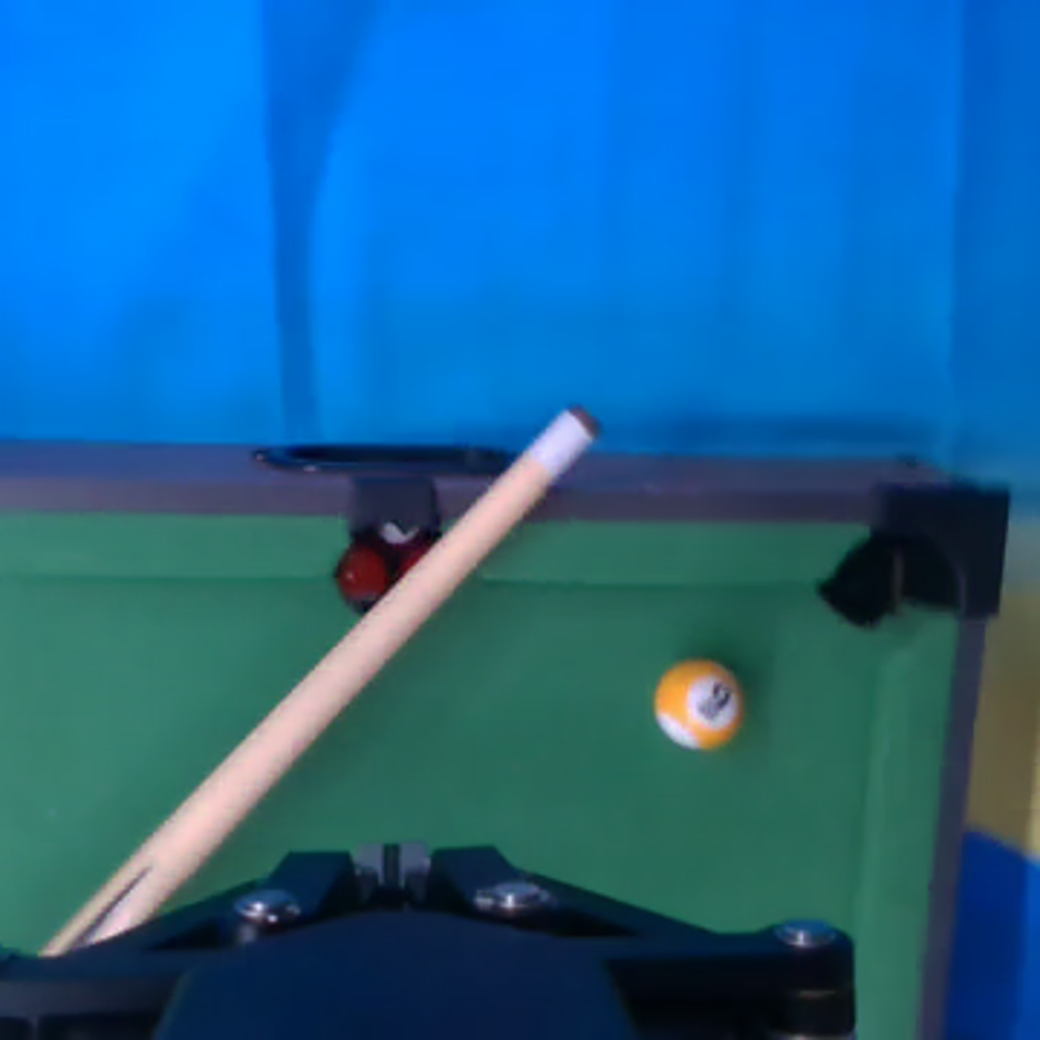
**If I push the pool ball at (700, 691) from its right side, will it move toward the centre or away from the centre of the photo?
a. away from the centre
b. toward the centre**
b

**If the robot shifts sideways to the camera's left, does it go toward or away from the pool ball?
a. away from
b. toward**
a

